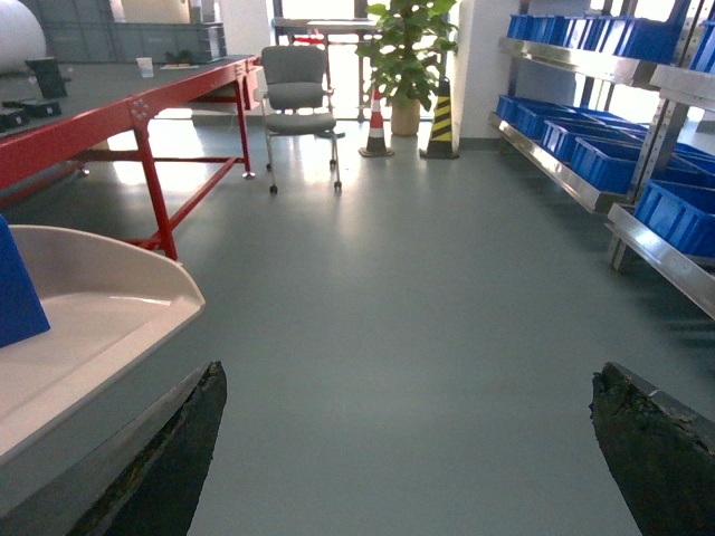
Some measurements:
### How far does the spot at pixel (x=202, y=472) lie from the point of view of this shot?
89 mm.

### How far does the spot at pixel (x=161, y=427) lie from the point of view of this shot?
75 mm.

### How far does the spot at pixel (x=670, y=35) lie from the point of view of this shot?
1872 mm.

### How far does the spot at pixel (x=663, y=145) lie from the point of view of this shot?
1894 mm.

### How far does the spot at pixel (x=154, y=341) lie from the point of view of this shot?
280 mm.

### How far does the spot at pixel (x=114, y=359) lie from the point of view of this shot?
263 mm.

